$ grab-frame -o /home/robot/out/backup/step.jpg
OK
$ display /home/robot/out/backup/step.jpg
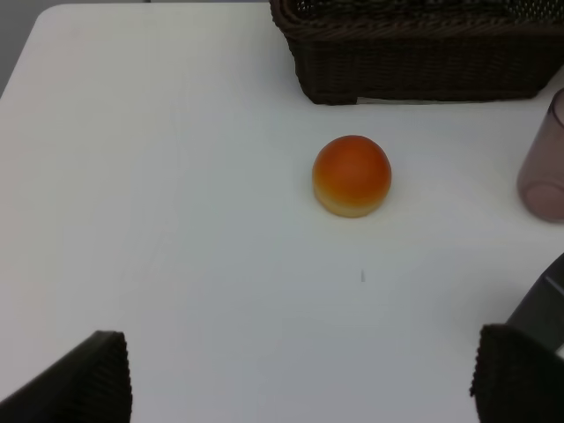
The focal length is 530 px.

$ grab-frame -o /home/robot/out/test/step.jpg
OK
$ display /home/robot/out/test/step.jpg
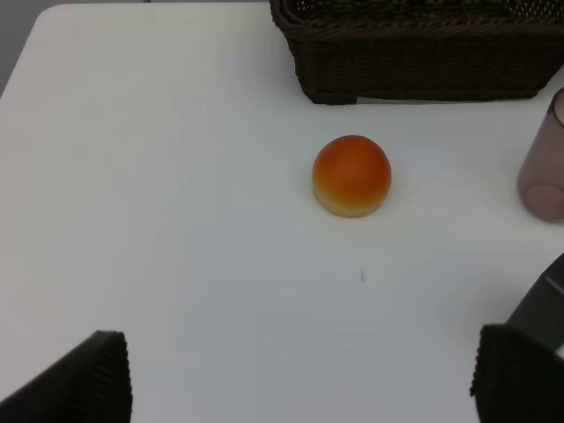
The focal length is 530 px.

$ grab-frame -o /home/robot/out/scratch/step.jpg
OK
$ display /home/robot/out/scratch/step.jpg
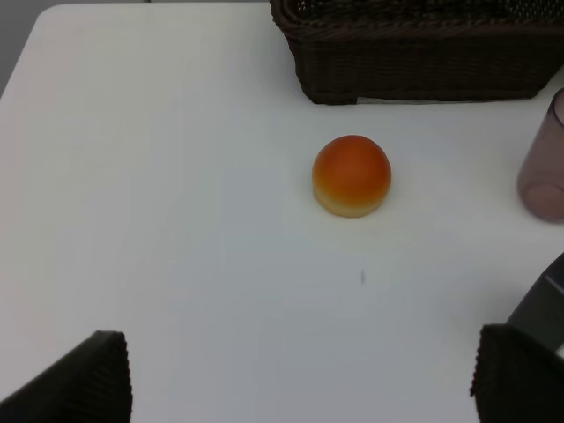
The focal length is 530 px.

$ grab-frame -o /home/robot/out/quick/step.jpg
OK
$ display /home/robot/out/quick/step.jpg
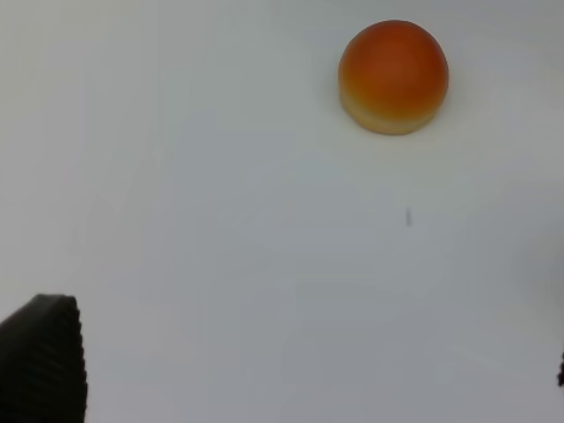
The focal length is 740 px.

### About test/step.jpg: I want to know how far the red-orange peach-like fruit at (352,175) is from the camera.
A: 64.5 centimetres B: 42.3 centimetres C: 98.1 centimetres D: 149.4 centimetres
B

